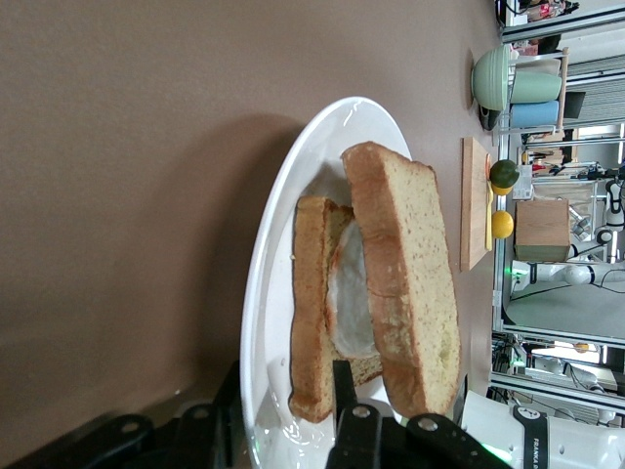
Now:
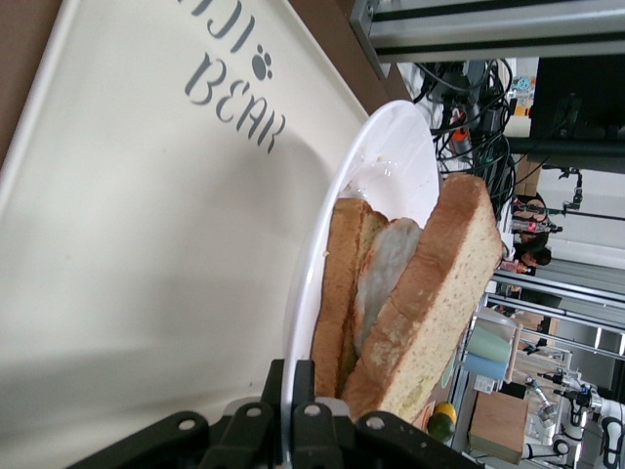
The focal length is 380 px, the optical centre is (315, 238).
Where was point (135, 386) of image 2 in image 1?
out of view
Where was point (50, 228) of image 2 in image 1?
out of view
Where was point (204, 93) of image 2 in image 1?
out of view
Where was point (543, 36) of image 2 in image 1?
out of view
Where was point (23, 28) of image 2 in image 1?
out of view
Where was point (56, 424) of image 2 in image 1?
out of view
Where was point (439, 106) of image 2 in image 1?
out of view
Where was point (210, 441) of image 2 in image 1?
on the gripper
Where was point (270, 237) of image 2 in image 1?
out of view
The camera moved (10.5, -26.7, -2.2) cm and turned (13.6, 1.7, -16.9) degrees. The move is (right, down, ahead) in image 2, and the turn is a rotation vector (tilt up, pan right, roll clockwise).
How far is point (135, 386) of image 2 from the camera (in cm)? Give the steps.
In image 1: out of view, so can't triangulate
Estimated depth ≈ 19.4 cm
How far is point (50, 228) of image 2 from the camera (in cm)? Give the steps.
In image 1: out of view, so can't triangulate
Estimated depth ≈ 14.8 cm
